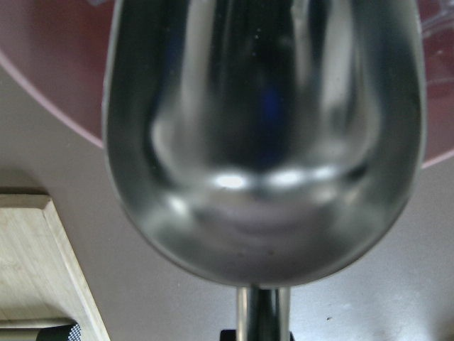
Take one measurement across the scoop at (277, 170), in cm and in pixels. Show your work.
True size: about 10.1 cm
Endpoints: (110, 170), (416, 170)
Apparent size = 416 - 110 = 306 px
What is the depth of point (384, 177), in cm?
10.1
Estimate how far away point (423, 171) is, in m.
0.257
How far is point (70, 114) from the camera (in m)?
0.116
